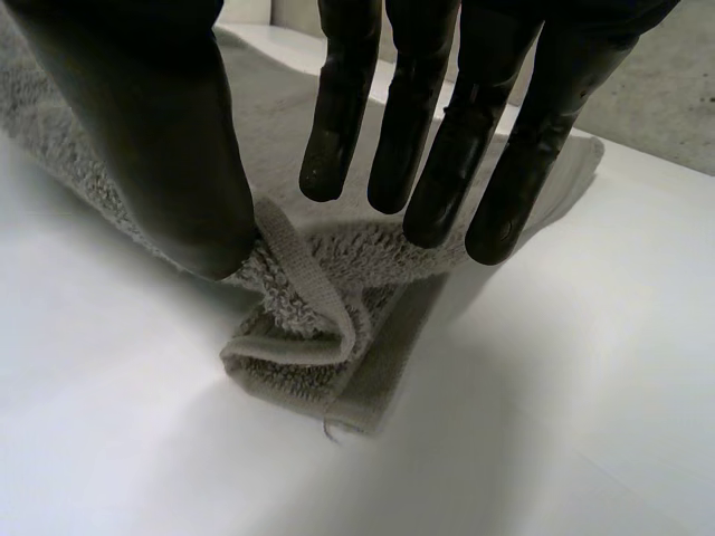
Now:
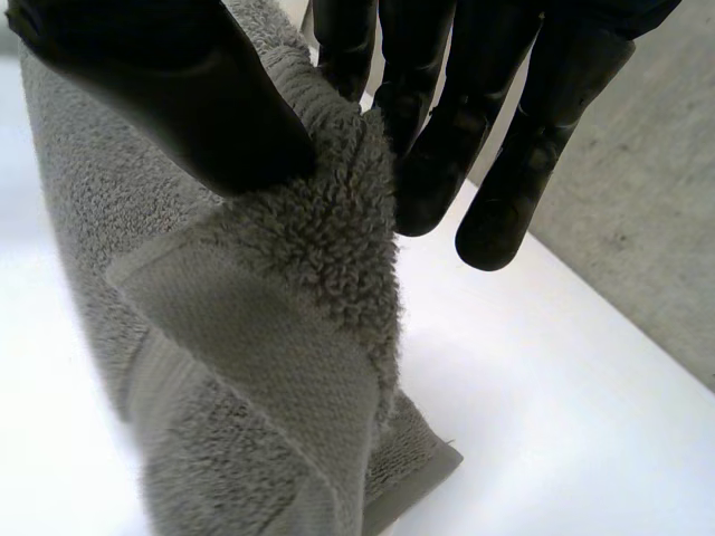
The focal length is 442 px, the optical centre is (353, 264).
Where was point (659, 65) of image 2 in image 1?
out of view
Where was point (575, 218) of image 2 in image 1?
[646, 98]
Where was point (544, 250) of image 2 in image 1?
[619, 145]
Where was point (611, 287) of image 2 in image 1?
[712, 159]
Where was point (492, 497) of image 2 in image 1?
out of view
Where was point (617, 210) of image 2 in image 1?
[697, 71]
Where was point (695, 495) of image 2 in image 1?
out of view
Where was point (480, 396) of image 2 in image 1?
[671, 281]
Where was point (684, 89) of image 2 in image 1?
out of view
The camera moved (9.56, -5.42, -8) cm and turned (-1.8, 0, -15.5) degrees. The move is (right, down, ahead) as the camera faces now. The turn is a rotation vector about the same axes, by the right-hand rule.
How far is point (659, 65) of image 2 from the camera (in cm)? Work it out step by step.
Match in image 1: out of view, so can't triangulate
Estimated depth ≈ 52.1 cm
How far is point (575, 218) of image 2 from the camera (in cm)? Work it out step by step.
Match in image 1: (646, 98)
Lens distortion: small
Without the rotation = (646, 98) rotated by (1.8, 0, 15.5) degrees = (685, 168)
Disparity in x = 685 − 575 = 110 px
Pixels from centre = 685 − 353 = 332 px
Depth = (focal length × move right − pixels from centre × move ahead) ÷ disparity = (442 × 9.56 − 332 × (-8)) ÷ 110 = (4225.52 − (-2656)) ÷ 110 = 6881.52 ÷ 110 = 62.6 cm
